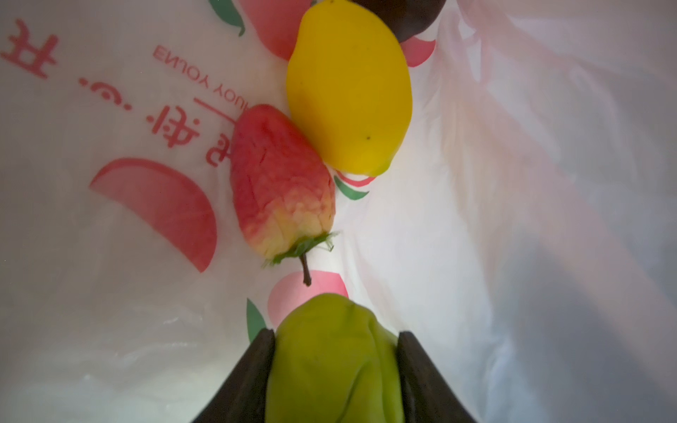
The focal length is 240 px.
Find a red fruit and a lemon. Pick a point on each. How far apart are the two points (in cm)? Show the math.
Red fruit: pixel (282, 187), depth: about 11.1 cm
Lemon: pixel (348, 95), depth: about 11.8 cm
Gap across the image: about 5.3 cm
Depth gap = 11.8 - 11.1 = 0.7 cm
Distance = sqrt(gap across the image^2 + depth gap^2) = sqrt(5.3^2 + 0.7^2) = 5.3 cm
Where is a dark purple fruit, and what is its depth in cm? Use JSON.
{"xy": [402, 14], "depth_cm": 13.1}
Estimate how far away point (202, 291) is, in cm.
12.8
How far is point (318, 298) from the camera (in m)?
0.091
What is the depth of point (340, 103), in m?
0.119
